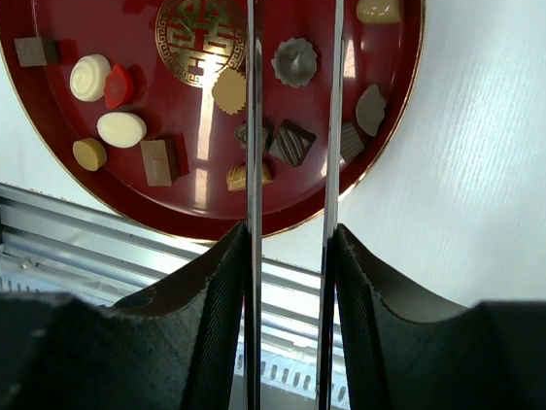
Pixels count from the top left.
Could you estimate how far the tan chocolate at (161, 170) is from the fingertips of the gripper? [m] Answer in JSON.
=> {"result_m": 0.176}
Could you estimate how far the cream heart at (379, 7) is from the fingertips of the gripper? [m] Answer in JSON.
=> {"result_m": 0.161}
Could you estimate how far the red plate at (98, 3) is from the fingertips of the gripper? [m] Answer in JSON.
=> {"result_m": 0.245}
